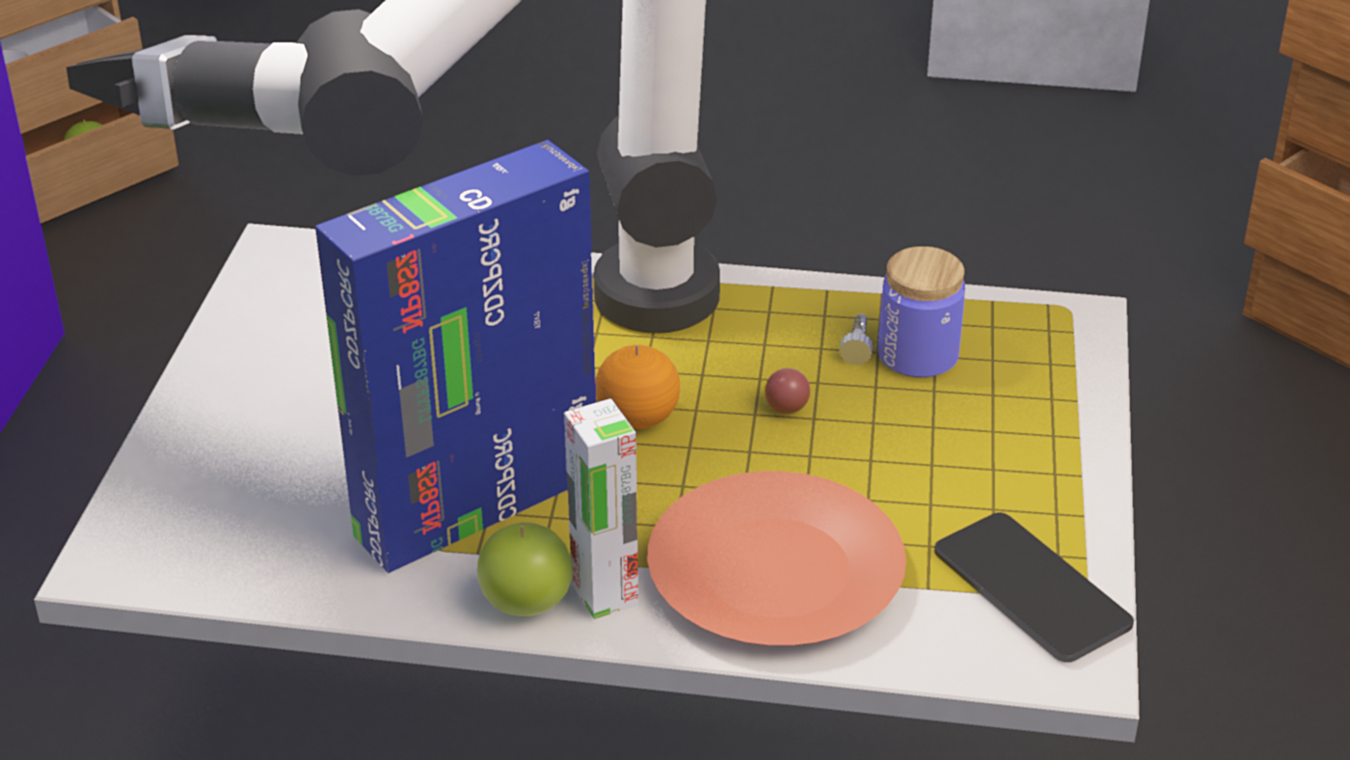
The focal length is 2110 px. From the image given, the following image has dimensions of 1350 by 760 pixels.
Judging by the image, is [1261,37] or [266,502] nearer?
[266,502]

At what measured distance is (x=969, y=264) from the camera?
128.56 inches

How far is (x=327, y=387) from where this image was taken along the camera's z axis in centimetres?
187.1

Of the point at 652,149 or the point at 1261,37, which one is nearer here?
the point at 652,149

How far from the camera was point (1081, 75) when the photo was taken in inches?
144.91

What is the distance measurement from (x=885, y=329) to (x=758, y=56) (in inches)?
78.80

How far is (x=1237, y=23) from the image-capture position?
3.888 meters

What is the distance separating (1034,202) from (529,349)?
1911mm

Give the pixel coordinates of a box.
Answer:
(459,347)

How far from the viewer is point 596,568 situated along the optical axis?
160.4 cm

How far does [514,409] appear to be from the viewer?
166.8 cm

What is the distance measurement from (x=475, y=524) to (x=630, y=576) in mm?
155

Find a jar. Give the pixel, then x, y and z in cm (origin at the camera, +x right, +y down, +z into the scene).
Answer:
(922, 312), at (21.4, -5.9, 182.8)

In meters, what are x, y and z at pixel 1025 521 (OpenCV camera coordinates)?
(0.286, 0.115, 1.725)

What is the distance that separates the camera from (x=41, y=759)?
2.458 m

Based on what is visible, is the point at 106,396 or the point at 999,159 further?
the point at 999,159

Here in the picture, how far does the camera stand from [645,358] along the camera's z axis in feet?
5.871

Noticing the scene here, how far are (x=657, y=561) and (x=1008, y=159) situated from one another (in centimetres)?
200.0

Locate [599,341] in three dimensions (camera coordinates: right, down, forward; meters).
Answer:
(-0.069, -0.035, 1.921)
